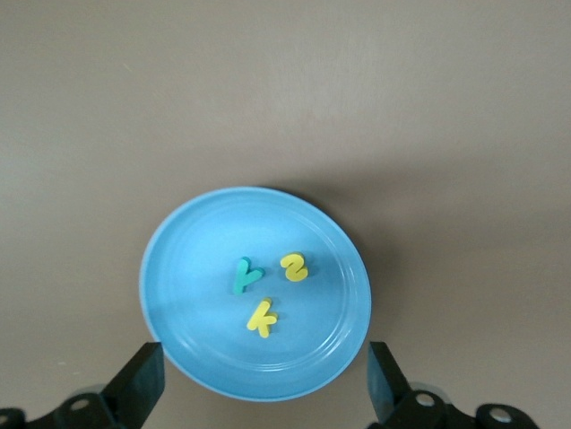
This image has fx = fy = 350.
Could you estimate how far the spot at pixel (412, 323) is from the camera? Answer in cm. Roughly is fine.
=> 31
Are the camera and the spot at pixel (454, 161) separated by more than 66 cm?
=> No
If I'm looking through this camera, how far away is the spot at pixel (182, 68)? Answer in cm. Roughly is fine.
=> 28
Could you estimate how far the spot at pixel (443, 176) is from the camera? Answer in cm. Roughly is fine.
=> 28
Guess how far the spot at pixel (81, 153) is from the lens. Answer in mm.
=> 305
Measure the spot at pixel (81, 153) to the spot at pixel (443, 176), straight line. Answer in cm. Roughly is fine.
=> 31
